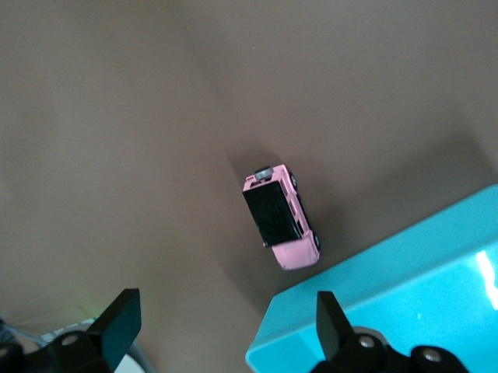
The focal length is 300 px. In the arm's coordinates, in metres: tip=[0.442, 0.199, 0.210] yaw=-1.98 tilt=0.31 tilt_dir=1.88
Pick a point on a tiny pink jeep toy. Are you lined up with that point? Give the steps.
Tiny pink jeep toy: at (270, 189)
Where the gripper would land: (276, 196)
Gap right in the picture ≈ -0.007 m
Gap up in the picture ≈ 0.006 m
Picture right, in the arm's axes = (cos(yaw), sin(yaw)) = (cos(-1.98), sin(-1.98)) = (-0.398, -0.917)
Picture up, in the arm's axes = (-sin(yaw), cos(yaw)) = (0.917, -0.398)
Move = gap right × picture right + gap up × picture up = -0.007 × (-0.398, -0.917) + 0.006 × (0.917, -0.398) = (0.008, 0.004) m
New position = tip + move = (0.442, 0.199) + (0.008, 0.004) = (0.450, 0.203) m
Distance to move = √(0.008² + 0.004²) = 0.009 m
Lined up (within 0.02 m)? 0.009 < 0.02, so yes
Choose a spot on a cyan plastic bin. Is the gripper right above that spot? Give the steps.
Cyan plastic bin: at (443, 299)
Where the gripper would land: (276, 196)
Gap right in the picture ≈ 0.197 m
Gap up in the picture ≈ -0.129 m
Picture right, in the arm's axes = (cos(yaw), sin(yaw)) = (cos(-1.98), sin(-1.98)) = (-0.398, -0.917)
Picture up, in the arm's axes = (-sin(yaw), cos(yaw)) = (0.917, -0.398)
Move = gap right × picture right + gap up × picture up = 0.197 × (-0.398, -0.917) + (-0.129) × (0.917, -0.398) = (-0.197, -0.129) m
New position = tip + move = (0.442, 0.199) + (-0.197, -0.129) = (0.245, 0.070) m
Distance to move = √((-0.197)² + (-0.129)²) = 0.235 m
Lined up (within 0.02 m)? 0.235 ≥ 0.02, so no
